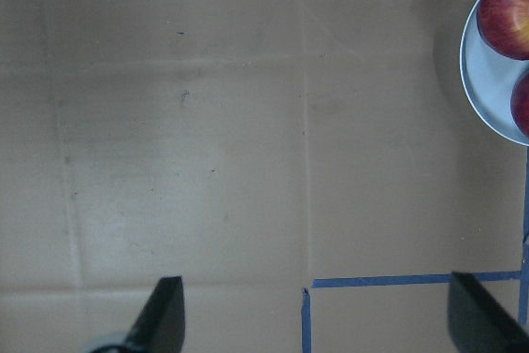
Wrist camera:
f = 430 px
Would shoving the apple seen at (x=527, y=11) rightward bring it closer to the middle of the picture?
no
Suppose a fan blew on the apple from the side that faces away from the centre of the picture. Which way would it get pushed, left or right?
left
